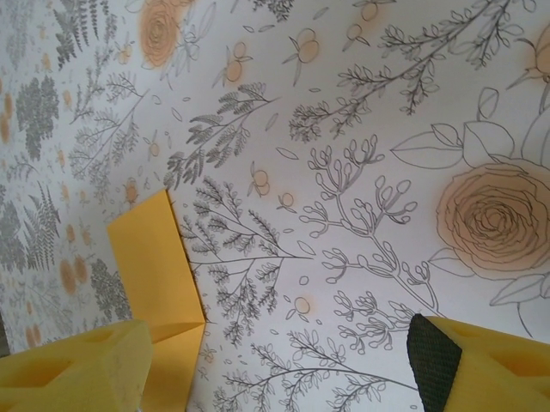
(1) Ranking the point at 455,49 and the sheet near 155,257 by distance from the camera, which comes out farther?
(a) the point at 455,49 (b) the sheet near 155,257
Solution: b
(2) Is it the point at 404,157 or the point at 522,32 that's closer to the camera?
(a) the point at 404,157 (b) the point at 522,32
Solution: b
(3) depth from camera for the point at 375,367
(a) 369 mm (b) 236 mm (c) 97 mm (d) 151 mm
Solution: d
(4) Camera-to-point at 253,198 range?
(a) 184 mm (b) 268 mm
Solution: a
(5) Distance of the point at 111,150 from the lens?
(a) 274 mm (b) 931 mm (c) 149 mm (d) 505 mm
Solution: a
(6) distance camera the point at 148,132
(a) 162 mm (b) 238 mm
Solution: b
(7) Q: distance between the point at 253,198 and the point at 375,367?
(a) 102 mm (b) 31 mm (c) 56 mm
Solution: a
